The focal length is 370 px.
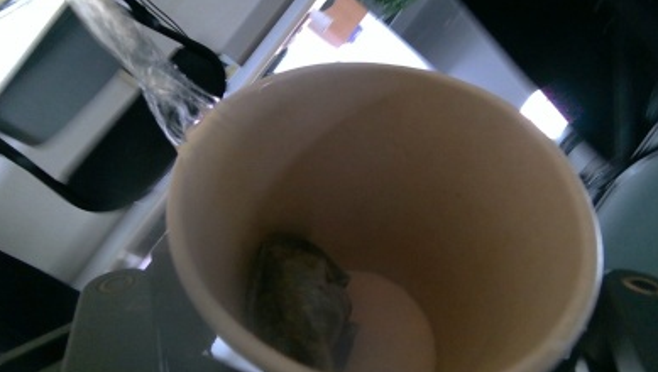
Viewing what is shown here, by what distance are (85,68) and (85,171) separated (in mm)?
319

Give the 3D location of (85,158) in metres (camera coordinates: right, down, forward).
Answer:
(-0.509, -0.059, 0.750)

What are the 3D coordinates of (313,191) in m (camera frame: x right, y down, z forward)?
(-0.005, 0.002, 0.132)

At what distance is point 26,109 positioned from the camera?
0.79 meters

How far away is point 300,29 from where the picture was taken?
1.46m

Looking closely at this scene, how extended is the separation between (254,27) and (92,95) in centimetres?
62.8

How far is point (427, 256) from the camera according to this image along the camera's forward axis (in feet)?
0.46

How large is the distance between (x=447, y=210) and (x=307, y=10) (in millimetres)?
1474

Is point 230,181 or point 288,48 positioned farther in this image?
point 288,48

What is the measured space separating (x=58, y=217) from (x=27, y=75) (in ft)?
2.75

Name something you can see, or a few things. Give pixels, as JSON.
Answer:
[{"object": "dark wet tea bag", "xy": [300, 301]}]

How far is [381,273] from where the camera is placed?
163 mm

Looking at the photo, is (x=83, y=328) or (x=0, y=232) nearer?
(x=83, y=328)

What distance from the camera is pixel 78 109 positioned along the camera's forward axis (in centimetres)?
99.7

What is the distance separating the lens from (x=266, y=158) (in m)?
0.10

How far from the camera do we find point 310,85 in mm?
93

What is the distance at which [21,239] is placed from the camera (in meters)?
1.35

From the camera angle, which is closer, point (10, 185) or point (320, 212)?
point (320, 212)
